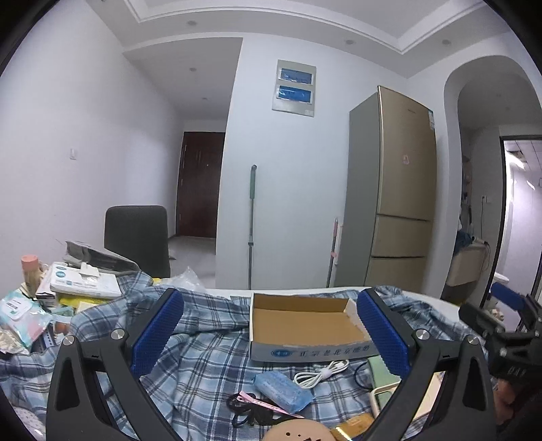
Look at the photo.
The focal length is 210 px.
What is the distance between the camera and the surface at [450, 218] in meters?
1.21
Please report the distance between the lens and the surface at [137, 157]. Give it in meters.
2.13
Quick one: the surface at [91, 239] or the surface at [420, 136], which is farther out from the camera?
surface at [91, 239]
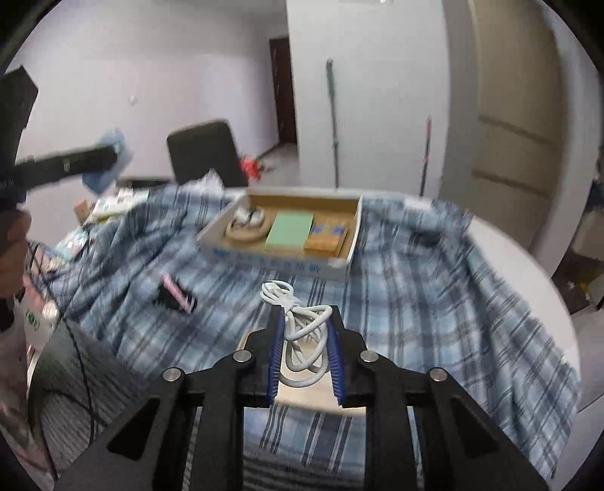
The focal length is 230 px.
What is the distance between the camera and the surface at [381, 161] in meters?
1.31
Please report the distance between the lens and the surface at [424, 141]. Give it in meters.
1.13
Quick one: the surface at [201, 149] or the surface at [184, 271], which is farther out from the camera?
surface at [201, 149]
